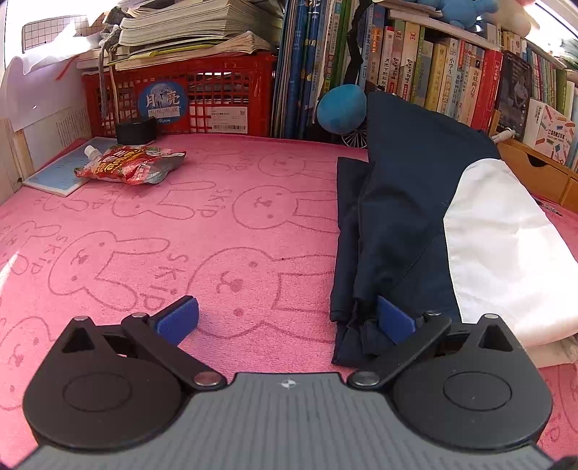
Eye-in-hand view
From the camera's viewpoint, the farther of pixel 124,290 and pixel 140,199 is pixel 140,199.
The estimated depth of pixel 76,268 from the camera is 164 millimetres.
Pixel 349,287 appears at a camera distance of 150 millimetres.
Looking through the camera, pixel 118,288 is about 156 millimetres away.
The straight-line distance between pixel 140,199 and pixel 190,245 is 101 millimetres.
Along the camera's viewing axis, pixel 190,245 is 196 millimetres out.
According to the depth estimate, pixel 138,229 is 206 millimetres from the camera.
